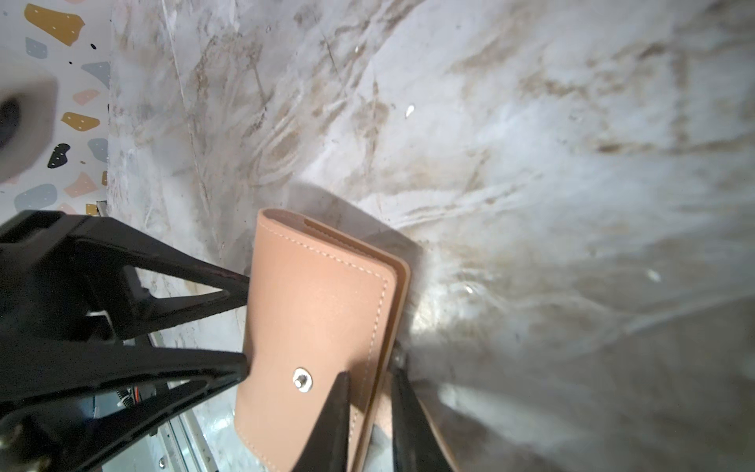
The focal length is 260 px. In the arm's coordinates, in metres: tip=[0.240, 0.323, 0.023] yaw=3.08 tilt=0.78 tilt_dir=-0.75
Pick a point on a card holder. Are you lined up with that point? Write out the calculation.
Card holder: pixel (328, 286)
Going straight down, the gripper lands at: (374, 385)
Gap right in the picture ≈ -0.012 m
Gap up in the picture ≈ 0.033 m
Picture right, in the arm's axes = (cos(yaw), sin(yaw)) = (cos(3.08), sin(3.08)) = (-0.998, 0.062)
Picture up, in the arm's axes = (-sin(yaw), cos(yaw)) = (-0.062, -0.998)
Move = gap right × picture right + gap up × picture up = -0.012 × (-0.998, 0.062) + 0.033 × (-0.062, -0.998) = (0.010, -0.034) m
New position = tip + move = (0.240, 0.323) + (0.010, -0.034) = (0.250, 0.289) m
Length of the move = √(0.010² + (-0.034)²) = 0.035 m
Lined up (within 0.02 m)? 0.035 ≥ 0.02, so no
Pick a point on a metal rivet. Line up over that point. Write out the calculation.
Metal rivet: pixel (302, 379)
Going straight down, the gripper lands at: (374, 385)
Gap right in the picture ≈ -0.027 m
Gap up in the picture ≈ -0.003 m
Picture right, in the arm's axes = (cos(yaw), sin(yaw)) = (cos(3.08), sin(3.08)) = (-0.998, 0.062)
Picture up, in the arm's axes = (-sin(yaw), cos(yaw)) = (-0.062, -0.998)
Move = gap right × picture right + gap up × picture up = -0.027 × (-0.998, 0.062) + (-0.003) × (-0.062, -0.998) = (0.027, 0.001) m
New position = tip + move = (0.240, 0.323) + (0.027, 0.001) = (0.267, 0.324) m
Length of the move = √(0.027² + 0.001²) = 0.027 m
Lined up to begin with (within 0.02 m)? 0.027 ≥ 0.02, so no
